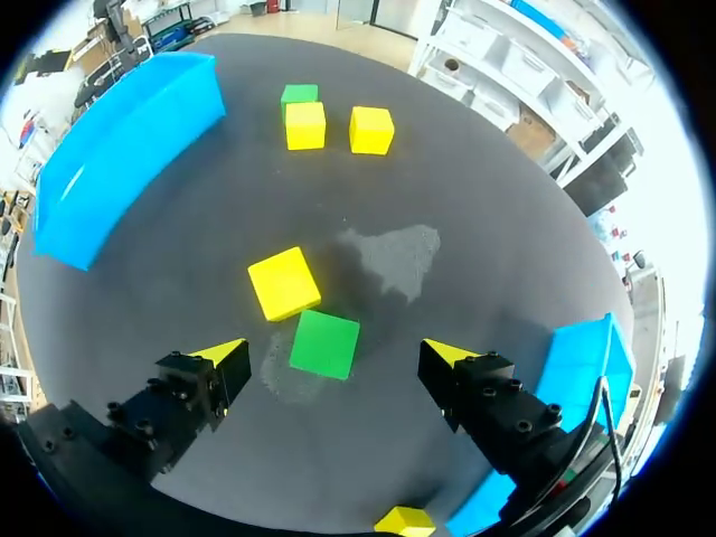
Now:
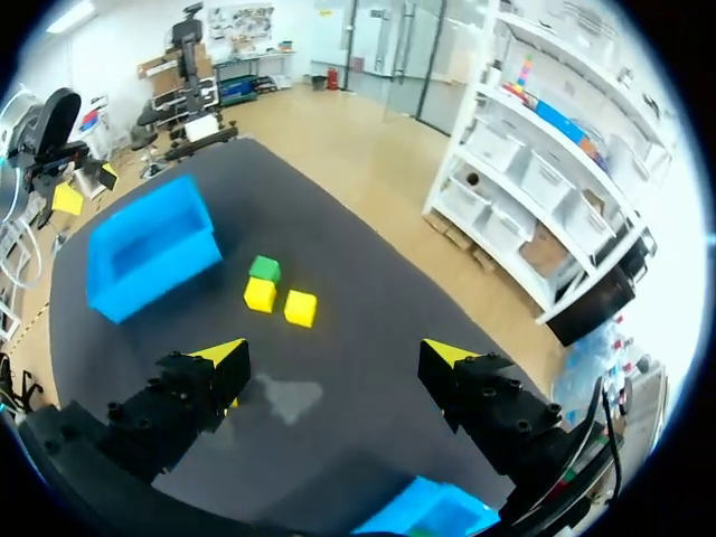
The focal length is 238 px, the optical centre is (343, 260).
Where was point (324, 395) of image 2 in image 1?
[443, 238]
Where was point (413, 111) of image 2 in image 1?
[366, 16]
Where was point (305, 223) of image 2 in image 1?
[325, 67]
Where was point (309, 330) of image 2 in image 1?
[385, 161]
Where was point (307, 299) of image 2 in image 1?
[379, 114]
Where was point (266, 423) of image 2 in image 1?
[379, 312]
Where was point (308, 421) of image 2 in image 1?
[436, 284]
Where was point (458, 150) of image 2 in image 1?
[430, 40]
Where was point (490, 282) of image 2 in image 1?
hidden
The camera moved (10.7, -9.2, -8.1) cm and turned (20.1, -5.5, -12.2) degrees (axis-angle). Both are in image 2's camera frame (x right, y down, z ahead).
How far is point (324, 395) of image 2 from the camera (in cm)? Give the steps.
In image 1: (443, 238)
Lens distortion: too large to triangulate
Estimated depth ≈ 23.3 cm
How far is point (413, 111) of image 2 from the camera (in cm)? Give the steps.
In image 1: (366, 16)
Lens distortion: too large to triangulate
Estimated depth ≈ 269.5 cm
